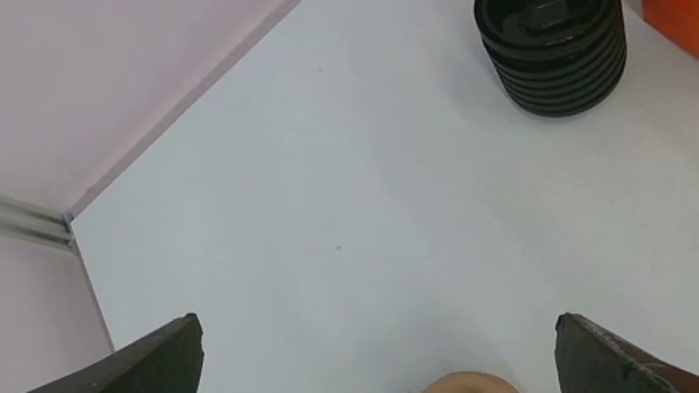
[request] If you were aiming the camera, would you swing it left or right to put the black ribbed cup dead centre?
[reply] right
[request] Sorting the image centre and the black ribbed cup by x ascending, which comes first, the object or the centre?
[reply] the centre
